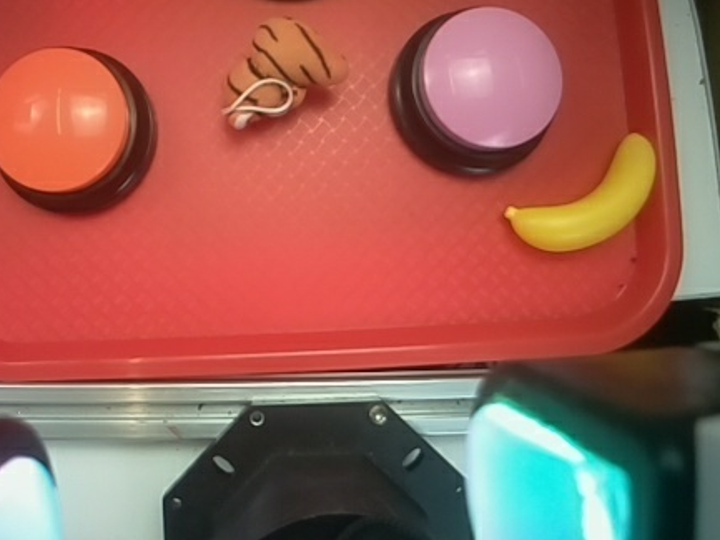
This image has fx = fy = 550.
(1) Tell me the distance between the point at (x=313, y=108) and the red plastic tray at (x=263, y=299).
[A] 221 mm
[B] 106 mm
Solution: [B] 106 mm
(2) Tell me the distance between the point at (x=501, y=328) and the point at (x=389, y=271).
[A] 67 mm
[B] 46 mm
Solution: [A] 67 mm
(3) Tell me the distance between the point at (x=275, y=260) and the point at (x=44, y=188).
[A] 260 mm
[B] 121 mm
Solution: [B] 121 mm
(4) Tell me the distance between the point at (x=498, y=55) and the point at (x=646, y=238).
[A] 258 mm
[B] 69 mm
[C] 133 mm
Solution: [C] 133 mm
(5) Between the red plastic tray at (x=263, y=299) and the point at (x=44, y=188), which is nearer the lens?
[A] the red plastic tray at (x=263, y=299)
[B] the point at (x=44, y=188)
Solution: [B] the point at (x=44, y=188)
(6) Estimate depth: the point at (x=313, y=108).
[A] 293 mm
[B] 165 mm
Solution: [A] 293 mm
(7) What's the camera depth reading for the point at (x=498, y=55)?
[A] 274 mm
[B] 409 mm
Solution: [A] 274 mm
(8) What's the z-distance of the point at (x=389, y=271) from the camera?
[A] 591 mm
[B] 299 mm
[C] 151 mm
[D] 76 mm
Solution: [B] 299 mm
